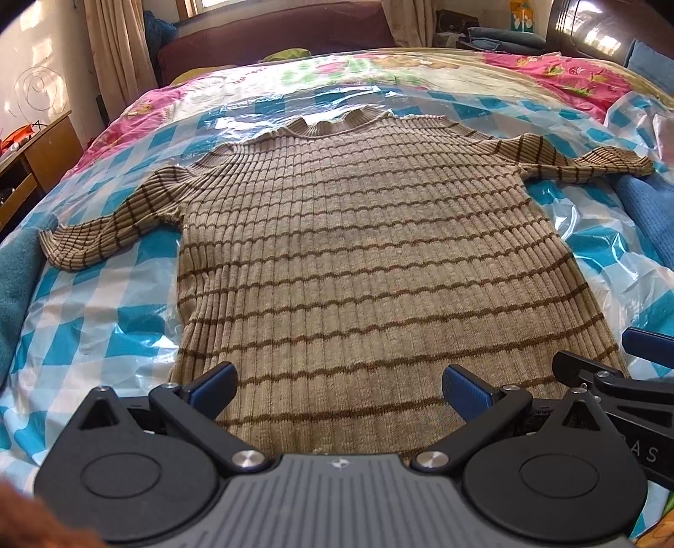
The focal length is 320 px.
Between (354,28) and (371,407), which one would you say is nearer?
(371,407)

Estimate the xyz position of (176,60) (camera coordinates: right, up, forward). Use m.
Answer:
(-1.139, 1.620, 1.510)

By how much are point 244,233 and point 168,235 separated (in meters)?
0.092

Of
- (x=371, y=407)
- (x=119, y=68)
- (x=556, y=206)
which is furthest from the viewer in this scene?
(x=119, y=68)

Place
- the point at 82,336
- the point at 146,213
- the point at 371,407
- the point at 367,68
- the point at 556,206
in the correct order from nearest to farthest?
1. the point at 371,407
2. the point at 82,336
3. the point at 556,206
4. the point at 146,213
5. the point at 367,68

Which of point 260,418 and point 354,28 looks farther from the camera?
point 354,28

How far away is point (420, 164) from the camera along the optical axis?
12.74 inches

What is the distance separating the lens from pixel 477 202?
0.917 feet

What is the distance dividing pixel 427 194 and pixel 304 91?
1.289ft

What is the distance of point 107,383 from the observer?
191 mm

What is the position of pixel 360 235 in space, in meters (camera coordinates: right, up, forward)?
(0.018, 0.050, 0.265)

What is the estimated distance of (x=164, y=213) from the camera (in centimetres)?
28.9

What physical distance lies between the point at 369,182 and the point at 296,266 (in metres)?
0.130

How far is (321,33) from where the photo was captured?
1.502 m

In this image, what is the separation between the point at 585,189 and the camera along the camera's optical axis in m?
0.298

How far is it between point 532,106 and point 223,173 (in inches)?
24.37

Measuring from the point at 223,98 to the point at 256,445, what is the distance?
2.586ft

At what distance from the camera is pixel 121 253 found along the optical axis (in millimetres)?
290

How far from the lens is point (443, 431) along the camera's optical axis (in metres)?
0.154

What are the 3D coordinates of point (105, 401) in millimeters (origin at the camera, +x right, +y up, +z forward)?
(-71, -33, 71)

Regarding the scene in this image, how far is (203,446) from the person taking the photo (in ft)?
0.206

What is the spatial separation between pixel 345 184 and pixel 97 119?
8.133ft

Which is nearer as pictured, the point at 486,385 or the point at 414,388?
the point at 486,385
